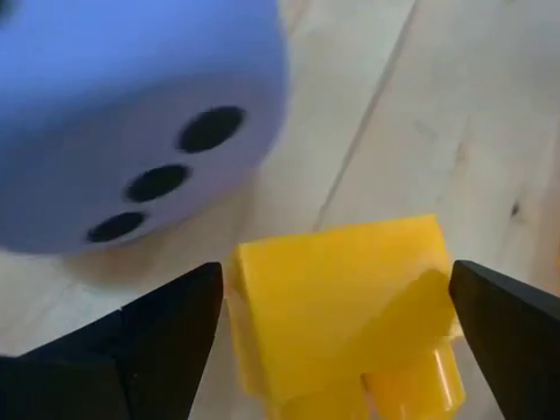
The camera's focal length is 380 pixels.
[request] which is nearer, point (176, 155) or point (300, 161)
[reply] point (176, 155)
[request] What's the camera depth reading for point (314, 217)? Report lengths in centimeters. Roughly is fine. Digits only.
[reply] 14
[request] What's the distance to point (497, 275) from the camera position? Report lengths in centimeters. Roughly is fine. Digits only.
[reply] 9
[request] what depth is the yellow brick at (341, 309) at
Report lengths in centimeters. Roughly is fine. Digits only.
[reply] 10
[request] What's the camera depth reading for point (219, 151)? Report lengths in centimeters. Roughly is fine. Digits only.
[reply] 9
